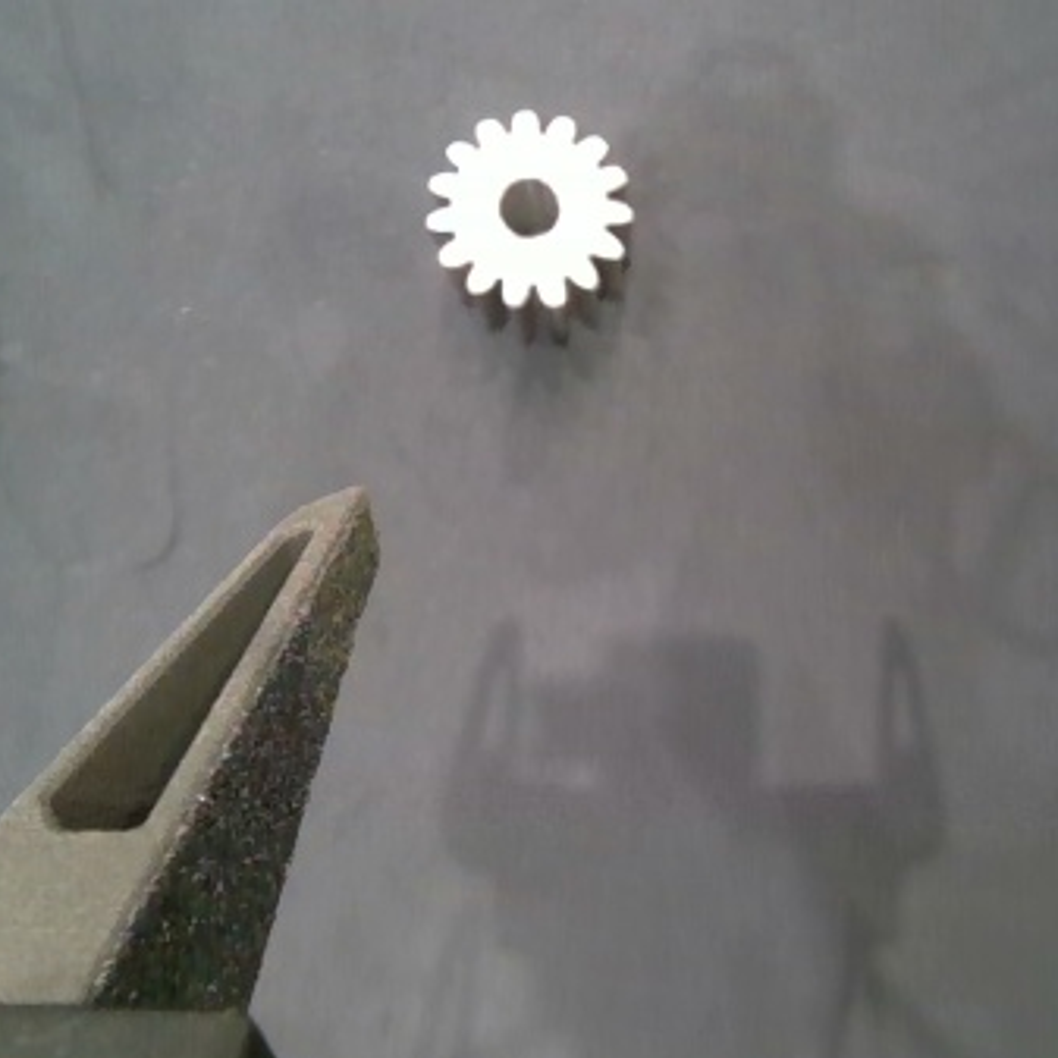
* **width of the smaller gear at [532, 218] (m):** 0.048
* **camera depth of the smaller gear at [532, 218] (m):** 0.266
